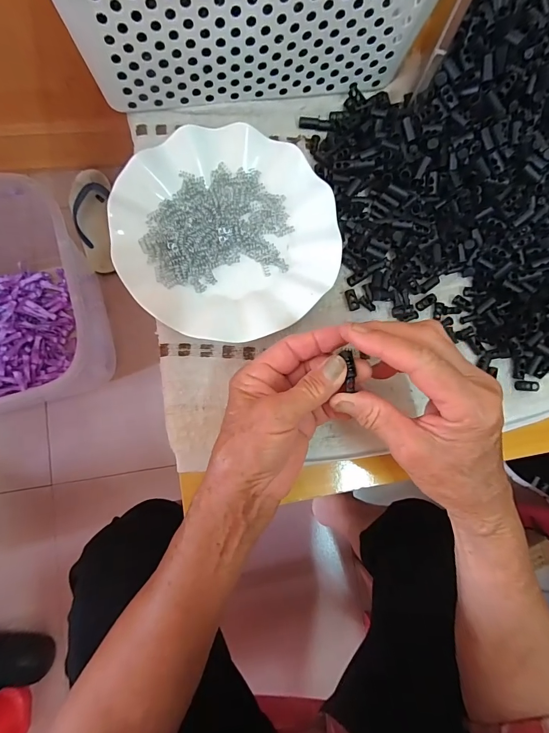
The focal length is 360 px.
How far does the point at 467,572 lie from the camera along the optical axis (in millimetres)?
264

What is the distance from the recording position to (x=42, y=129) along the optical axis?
0.690 meters

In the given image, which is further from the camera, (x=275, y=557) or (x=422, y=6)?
(x=275, y=557)

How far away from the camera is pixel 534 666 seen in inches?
9.72

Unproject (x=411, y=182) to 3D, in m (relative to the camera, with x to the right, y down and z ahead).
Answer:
(0.119, -0.160, 0.315)

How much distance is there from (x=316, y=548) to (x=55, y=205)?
78.4cm

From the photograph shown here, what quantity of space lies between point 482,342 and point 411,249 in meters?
0.109

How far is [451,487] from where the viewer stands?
22.1 cm

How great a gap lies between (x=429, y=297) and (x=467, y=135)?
0.431 ft

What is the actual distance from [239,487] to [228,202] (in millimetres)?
237

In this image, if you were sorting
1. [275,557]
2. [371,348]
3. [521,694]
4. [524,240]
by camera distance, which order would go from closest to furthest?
1. [371,348]
2. [521,694]
3. [524,240]
4. [275,557]

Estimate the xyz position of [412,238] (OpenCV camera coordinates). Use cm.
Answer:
(12.4, -11.6, 32.7)

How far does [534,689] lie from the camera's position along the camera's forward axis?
0.819 feet

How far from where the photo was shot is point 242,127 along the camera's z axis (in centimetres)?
31.5

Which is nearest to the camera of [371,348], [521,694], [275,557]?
[371,348]

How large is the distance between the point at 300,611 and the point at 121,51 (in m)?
0.931

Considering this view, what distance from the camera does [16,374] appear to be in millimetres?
706

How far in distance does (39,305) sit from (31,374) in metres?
0.143

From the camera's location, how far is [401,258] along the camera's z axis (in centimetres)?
32.9

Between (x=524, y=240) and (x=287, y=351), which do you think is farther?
(x=524, y=240)

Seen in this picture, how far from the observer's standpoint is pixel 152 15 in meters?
0.246

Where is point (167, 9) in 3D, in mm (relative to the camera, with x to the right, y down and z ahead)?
(-72, -239, 243)
